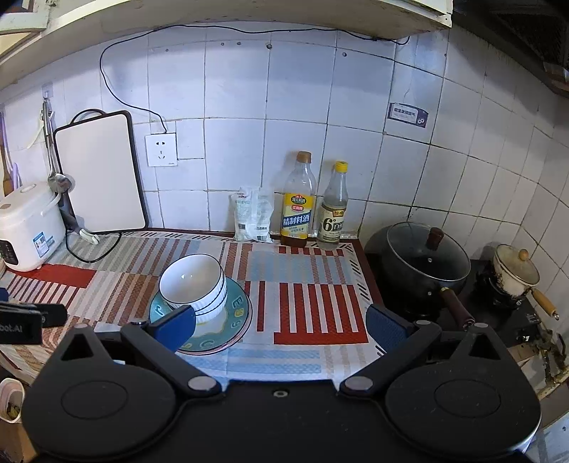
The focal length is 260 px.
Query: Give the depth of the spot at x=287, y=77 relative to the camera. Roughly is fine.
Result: ~53 cm
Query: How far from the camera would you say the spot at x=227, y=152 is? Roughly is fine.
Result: ~65 cm
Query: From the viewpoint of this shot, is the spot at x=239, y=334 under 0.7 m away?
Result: yes
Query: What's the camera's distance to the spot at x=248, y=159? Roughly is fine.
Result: ~66 cm
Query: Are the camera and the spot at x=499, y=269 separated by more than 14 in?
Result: yes
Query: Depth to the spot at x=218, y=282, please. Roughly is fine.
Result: ~43 cm
